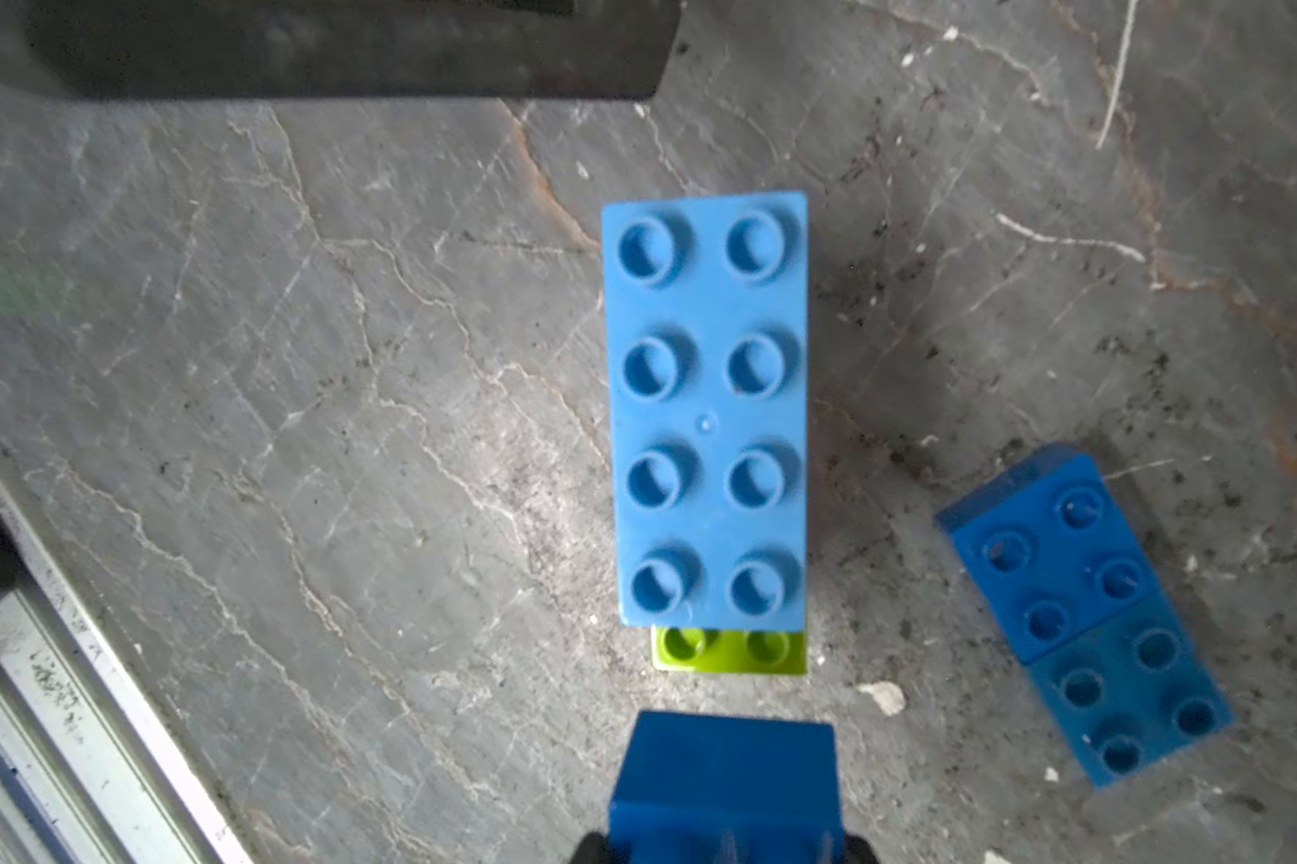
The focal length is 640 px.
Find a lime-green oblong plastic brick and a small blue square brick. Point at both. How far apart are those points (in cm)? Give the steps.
Lime-green oblong plastic brick: at (689, 651), depth ≈ 12.2 cm
Small blue square brick: at (1131, 694), depth ≈ 13.6 cm
Gap across the image ≈ 9.4 cm
Depth gap = 13.6 - 12.2 = 1.4 cm
Distance = sqrt(gap across the image^2 + depth gap^2) = sqrt(9.4^2 + 1.4^2) = 9.5 cm
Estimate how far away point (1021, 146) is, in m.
0.139
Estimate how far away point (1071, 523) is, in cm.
13.0
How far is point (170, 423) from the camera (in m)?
0.179
